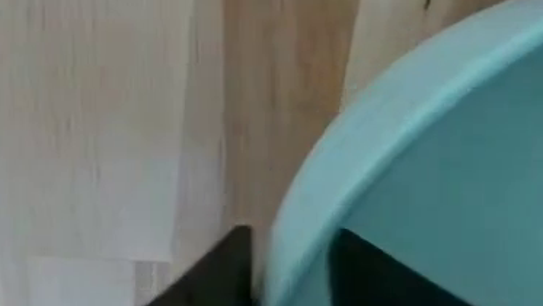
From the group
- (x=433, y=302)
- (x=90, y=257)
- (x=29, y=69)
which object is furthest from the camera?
(x=90, y=257)

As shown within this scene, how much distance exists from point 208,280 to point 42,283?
0.315ft

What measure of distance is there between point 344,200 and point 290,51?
0.059m

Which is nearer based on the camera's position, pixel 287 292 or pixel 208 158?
pixel 287 292

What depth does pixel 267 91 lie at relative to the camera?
0.444ft

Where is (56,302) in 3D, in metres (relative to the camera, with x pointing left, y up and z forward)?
(0.070, -0.049, 0.149)

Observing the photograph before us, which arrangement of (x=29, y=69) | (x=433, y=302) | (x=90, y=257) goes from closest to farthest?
(x=433, y=302), (x=29, y=69), (x=90, y=257)

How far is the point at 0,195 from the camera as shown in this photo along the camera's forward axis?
13.4 centimetres

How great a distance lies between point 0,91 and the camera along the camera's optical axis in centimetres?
12.4

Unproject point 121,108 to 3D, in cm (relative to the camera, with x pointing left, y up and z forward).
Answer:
(4.2, 1.2, 13.1)

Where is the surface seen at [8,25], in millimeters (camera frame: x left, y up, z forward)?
(68, 33, 119)

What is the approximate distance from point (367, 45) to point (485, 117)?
37 millimetres

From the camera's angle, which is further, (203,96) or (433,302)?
(203,96)

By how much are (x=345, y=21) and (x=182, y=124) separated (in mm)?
54

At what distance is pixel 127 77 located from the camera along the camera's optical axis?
0.128 m

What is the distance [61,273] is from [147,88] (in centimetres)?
6.7

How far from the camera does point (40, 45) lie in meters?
0.122

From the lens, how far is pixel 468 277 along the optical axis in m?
0.138

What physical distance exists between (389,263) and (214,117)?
6.9 centimetres

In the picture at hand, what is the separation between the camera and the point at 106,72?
0.127 metres

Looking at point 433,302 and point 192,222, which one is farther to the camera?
point 192,222

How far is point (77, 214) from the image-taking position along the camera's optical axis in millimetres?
140

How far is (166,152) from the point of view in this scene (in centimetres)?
13.7
